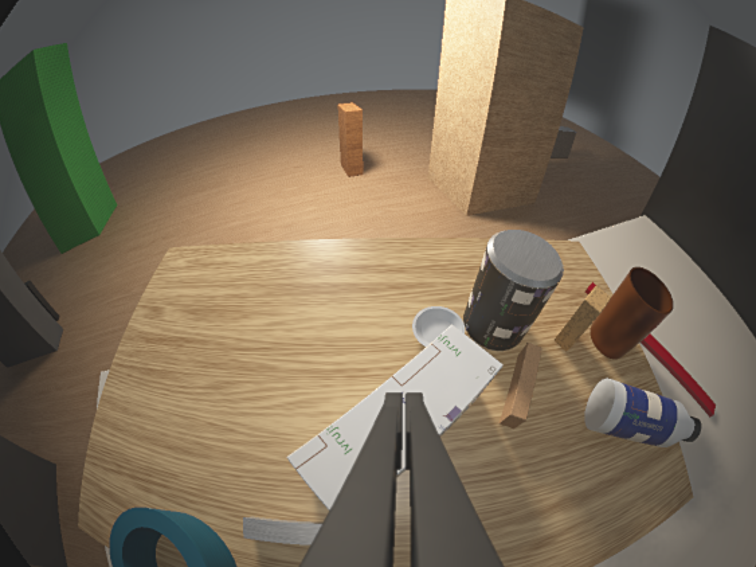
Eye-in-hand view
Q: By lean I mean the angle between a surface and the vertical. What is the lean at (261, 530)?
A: 90 degrees
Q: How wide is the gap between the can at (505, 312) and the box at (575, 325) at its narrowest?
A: 1.6 inches
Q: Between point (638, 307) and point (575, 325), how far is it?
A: 2.9 inches
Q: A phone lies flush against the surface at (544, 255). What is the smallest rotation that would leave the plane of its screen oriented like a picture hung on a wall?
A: 90 degrees
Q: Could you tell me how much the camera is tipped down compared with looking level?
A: 48 degrees
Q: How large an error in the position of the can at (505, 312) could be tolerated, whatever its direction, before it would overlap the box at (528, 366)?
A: 0.4 inches
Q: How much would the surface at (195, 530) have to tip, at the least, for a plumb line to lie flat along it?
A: 0 degrees
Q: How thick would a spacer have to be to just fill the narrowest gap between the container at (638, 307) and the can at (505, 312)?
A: 3.7 inches
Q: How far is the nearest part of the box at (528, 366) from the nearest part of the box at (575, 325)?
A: 1.8 inches
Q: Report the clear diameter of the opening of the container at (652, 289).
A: 2.5 inches
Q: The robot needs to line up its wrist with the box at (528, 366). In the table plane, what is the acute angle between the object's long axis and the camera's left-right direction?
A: 62 degrees
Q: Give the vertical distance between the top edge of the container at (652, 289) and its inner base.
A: 3.6 inches
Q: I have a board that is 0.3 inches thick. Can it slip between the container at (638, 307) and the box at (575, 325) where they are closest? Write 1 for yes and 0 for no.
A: 1
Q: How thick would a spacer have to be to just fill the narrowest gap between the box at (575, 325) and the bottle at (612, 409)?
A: 2.1 inches
